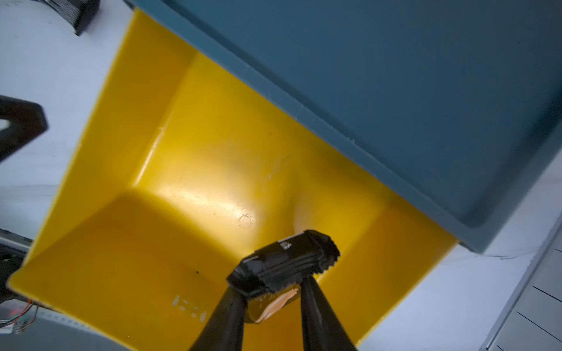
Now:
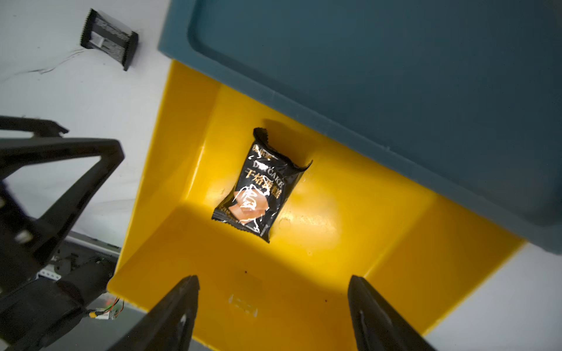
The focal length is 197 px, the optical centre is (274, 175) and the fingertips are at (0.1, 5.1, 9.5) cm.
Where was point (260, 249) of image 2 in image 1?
[216, 247]
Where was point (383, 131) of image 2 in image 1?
[352, 123]
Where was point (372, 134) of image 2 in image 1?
[341, 125]
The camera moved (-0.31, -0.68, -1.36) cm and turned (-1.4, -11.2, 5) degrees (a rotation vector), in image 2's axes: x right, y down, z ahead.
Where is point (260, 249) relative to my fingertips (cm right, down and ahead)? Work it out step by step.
In image 1: (216, 247)
Lens distortion: small
Corrected for the turn = (216, 247) rotated by (1.4, 11.2, -5) degrees = (262, 242)
Shift in y = 242 − 249 = -7 px, too small to triangulate
Estimated depth ≈ 20.4 cm
Right of the camera ≈ -1.4 cm
Down from the camera ≈ 7.1 cm
From the fingertips = (right, down, depth) − fingertips = (-1.4, 7.1, 20.4) − (0.1, 5.1, 9.5) = (-1.5, 2.0, 10.9) cm
Between the fingers? no
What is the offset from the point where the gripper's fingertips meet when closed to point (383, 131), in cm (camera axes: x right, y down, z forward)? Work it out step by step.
In image 1: (352, 123)
Lens distortion: small
Corrected for the turn = (352, 123) rotated by (1.4, 11.2, -5) degrees = (396, 103)
Shift in y = 103 − 131 = -28 px
Pixels from centre = 103 − 175 = -72 px
Depth = (focal length × move down − pixels from centre × move ahead) / shift = (197 × (-0.68) − (-72) × (-1.36)) / (-28) = (-133.96 − 97.92) / (-28) = -231.88 / (-28) = 8.3 cm
Right of the camera ≈ 4.6 cm
Down from the camera ≈ -1.7 cm
From the fingertips = (right, down, depth) − fingertips = (4.6, -1.7, 8.3) − (0.1, 5.1, 9.5) = (4.5, -6.8, -1.2) cm
Between the fingers? no
